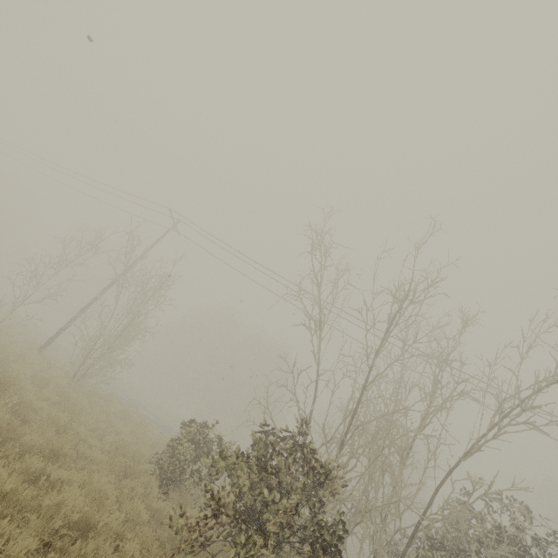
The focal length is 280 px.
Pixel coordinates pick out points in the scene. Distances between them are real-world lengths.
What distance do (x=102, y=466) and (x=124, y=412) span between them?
913 centimetres

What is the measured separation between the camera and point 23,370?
1098 centimetres

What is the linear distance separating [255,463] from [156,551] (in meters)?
2.26

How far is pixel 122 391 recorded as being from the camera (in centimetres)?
2373

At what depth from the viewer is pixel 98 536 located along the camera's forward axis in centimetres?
504

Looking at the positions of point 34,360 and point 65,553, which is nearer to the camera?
point 65,553

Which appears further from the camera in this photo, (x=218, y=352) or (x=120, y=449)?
(x=218, y=352)

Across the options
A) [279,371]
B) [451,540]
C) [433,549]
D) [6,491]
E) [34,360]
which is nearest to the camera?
[6,491]

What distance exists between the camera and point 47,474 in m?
5.77

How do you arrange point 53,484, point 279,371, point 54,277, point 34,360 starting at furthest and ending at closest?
point 54,277, point 279,371, point 34,360, point 53,484

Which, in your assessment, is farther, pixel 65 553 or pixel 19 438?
pixel 19 438

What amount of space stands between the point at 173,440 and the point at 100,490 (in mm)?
3656

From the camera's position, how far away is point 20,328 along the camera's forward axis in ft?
62.6

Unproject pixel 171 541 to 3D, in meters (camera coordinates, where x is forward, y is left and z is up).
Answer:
(6.20, 2.39, -5.84)

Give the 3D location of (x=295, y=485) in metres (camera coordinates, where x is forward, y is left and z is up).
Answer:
(7.28, -0.42, -5.38)

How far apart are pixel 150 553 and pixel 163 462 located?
4.60m

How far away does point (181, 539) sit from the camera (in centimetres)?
585

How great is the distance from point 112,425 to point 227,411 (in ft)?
99.3

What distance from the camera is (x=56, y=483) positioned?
18.1 ft
